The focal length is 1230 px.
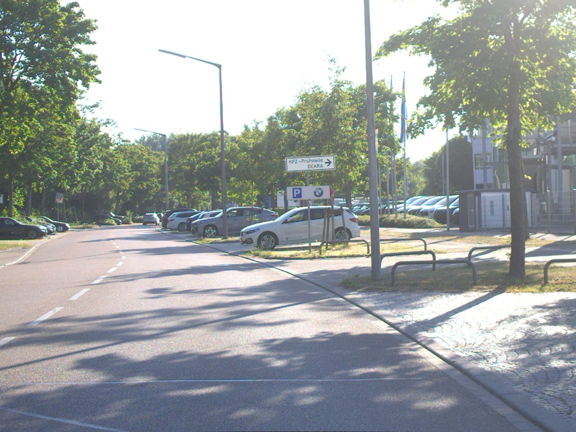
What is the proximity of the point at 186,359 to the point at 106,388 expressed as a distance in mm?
1981

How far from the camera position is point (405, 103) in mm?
61634

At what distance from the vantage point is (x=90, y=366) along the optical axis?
1178 cm

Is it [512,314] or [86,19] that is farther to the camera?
[86,19]

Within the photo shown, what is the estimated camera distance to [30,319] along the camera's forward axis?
17.1m

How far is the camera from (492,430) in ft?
27.1

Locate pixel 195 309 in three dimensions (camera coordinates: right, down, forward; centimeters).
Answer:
(-136, 138, 1825)

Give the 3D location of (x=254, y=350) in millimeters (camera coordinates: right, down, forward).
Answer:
(-355, 1409, 12983)

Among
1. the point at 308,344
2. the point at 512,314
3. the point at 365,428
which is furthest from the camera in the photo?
the point at 512,314

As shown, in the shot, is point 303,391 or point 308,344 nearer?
point 303,391

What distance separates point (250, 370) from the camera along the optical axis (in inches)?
452

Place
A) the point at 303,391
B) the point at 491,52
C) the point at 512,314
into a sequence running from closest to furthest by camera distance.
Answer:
the point at 303,391, the point at 512,314, the point at 491,52

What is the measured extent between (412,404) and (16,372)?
3.97 meters

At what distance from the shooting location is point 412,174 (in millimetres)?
75365

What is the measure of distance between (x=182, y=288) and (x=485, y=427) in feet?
49.0

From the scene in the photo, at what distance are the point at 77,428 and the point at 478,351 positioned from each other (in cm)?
552

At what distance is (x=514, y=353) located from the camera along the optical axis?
12.3 meters

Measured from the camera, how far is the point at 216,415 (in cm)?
897

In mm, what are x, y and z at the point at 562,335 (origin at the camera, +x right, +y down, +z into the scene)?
(3007, 1299, 13496)

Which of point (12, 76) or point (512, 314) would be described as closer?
point (512, 314)

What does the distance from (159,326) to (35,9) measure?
43342 millimetres

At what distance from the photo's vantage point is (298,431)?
325 inches

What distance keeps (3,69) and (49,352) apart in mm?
53856
